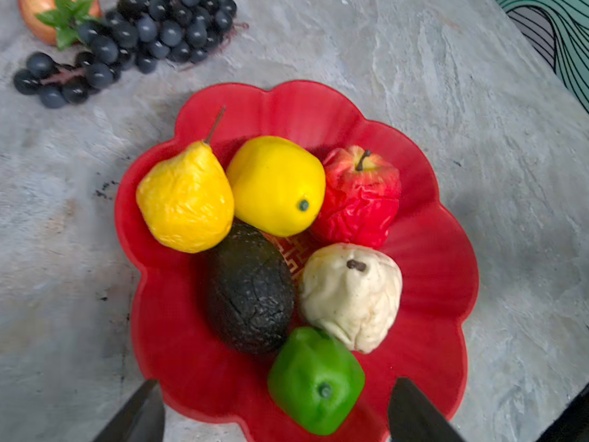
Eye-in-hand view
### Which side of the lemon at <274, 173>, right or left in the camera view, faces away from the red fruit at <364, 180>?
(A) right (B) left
B

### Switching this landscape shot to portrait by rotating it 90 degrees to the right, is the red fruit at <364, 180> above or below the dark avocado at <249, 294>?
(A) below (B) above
A

